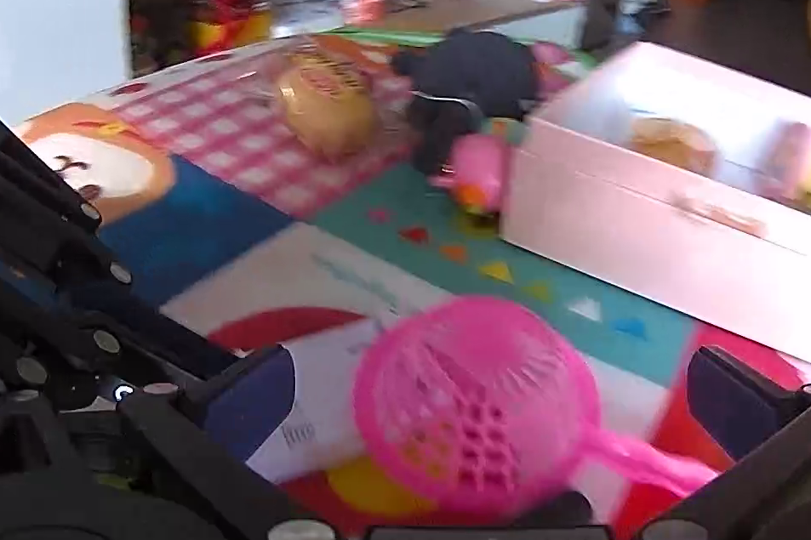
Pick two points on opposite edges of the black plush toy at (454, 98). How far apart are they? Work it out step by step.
True size ~ 8.7 cm
Opposite edges: (406, 116), (537, 69)
Size in pixels = sqrt((537 - 406)**2 + (116 - 69)**2) = 139 px
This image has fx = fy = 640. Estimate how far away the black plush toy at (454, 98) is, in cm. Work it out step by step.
Distance = focal length * true size / size in pixels = 640 * 8.7 / 139 = 40.1 cm
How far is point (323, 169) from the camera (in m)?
0.362
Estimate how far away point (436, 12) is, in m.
1.714
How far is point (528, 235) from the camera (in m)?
0.312
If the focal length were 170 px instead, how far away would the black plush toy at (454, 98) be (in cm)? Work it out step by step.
Distance = focal length * true size / size in pixels = 170 * 8.7 / 139 = 10.6 cm
